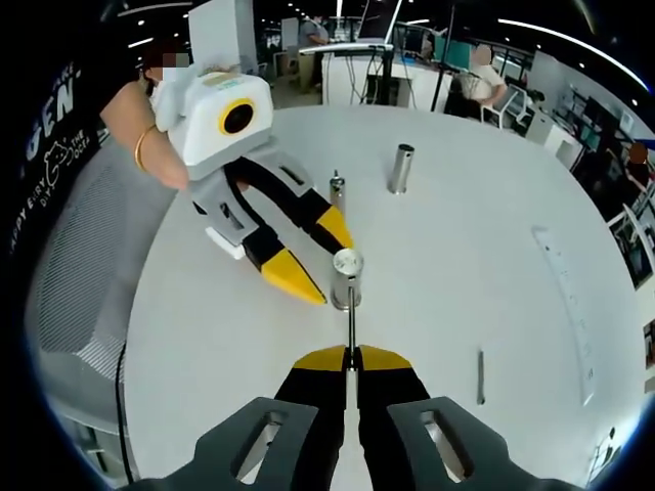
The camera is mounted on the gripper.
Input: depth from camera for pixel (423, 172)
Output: 11.8 inches.
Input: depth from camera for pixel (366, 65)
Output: 50.5 inches.
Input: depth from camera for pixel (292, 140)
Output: 13.8 inches.
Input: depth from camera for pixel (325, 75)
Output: 54.8 inches.
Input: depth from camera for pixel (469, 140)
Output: 15.6 inches.
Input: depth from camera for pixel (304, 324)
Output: 6.9 inches.
